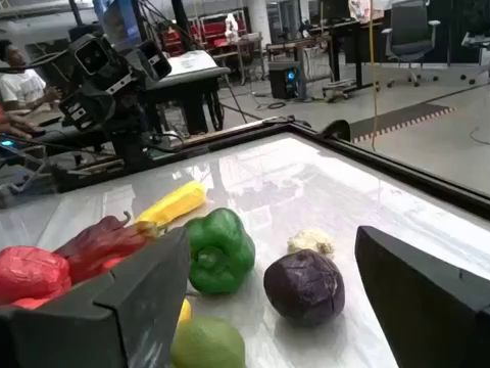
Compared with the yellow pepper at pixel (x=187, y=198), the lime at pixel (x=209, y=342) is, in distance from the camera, closer.
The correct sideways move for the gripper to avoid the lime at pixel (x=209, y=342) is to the right.
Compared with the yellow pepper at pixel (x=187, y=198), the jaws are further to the right in the image.
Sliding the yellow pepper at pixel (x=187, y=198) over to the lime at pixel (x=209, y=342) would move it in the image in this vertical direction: down.
